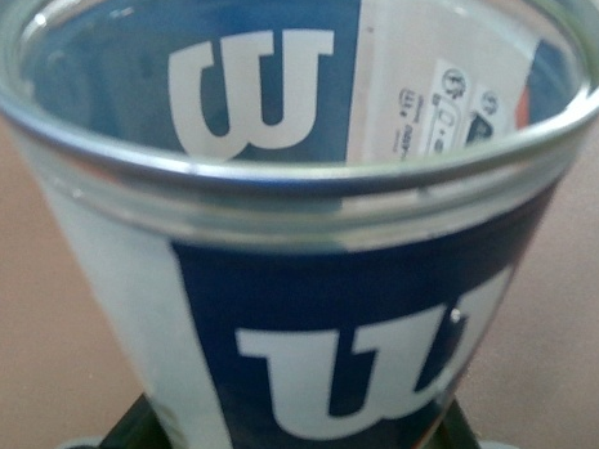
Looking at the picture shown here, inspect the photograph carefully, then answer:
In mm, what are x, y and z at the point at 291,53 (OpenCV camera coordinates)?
(-2, -47, 137)

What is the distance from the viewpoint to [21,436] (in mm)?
232

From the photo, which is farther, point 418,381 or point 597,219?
point 597,219

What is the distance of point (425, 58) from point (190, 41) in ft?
0.195

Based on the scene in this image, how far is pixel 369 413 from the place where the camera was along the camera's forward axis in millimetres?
84

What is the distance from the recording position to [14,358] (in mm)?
260

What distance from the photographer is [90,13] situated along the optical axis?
0.106 m

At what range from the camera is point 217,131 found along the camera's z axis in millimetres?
142

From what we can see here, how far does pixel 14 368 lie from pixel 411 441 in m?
0.227

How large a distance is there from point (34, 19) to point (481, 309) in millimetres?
94

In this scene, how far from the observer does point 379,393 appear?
8.1cm

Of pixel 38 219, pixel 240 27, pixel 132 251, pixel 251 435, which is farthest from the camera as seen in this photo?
pixel 38 219

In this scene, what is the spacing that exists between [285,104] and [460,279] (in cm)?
9.2

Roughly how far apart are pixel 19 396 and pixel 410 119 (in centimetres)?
22.6

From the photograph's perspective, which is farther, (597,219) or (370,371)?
(597,219)

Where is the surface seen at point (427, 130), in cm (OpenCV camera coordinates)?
(3.5, -2.6, 13.5)

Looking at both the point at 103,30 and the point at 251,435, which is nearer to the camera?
the point at 251,435

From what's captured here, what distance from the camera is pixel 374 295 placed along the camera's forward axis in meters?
0.065

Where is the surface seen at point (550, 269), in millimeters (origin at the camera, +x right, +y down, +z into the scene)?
(160, 29, 306)

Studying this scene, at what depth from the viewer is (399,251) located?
0.061m

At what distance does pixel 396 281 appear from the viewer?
0.064 meters

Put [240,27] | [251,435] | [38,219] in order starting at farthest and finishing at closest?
[38,219], [240,27], [251,435]

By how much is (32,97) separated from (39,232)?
0.855 ft
